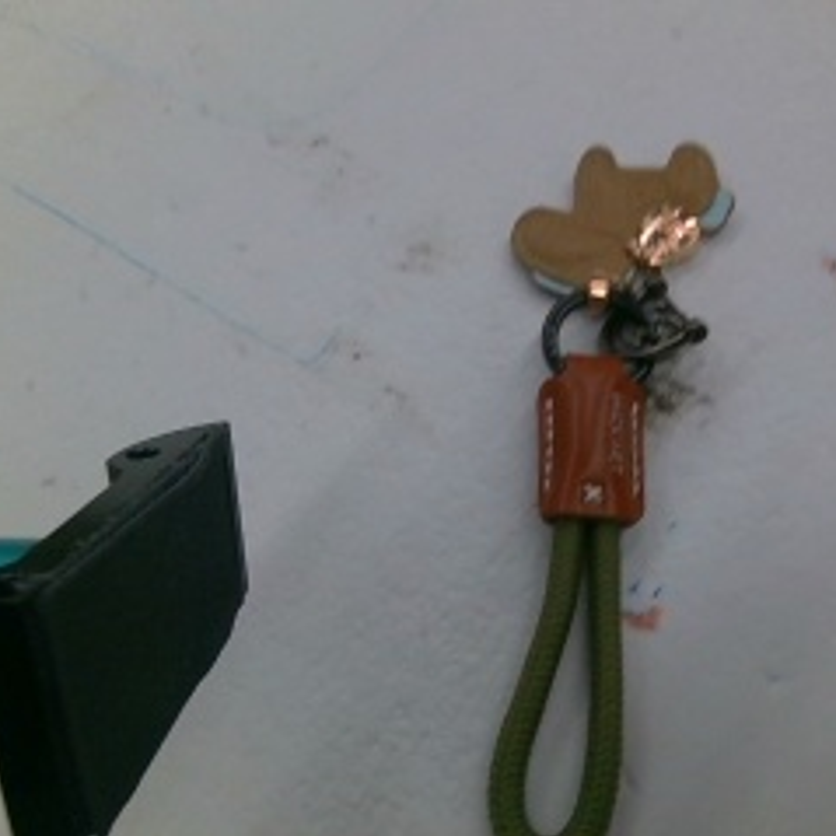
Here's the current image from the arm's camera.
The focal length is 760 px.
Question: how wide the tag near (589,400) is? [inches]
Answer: 0.9 inches.

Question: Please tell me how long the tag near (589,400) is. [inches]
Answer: 1.4 inches.

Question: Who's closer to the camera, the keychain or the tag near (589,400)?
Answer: The tag.

